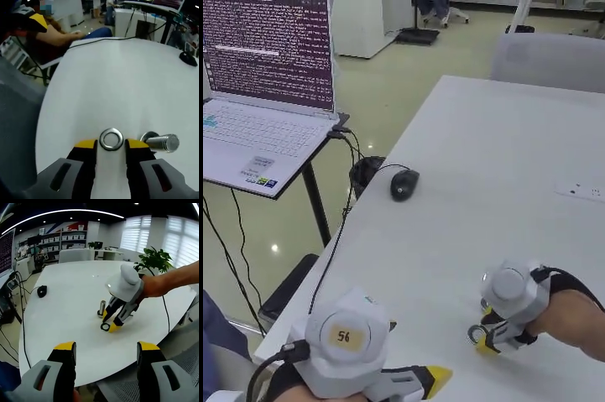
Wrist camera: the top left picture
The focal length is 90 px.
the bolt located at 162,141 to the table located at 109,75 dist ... 15.7 centimetres.
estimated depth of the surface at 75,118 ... 14.6 centimetres.
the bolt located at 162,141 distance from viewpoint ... 6.0 centimetres.
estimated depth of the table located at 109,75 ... 18.1 centimetres.
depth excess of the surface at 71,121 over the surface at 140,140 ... 3.6 centimetres.
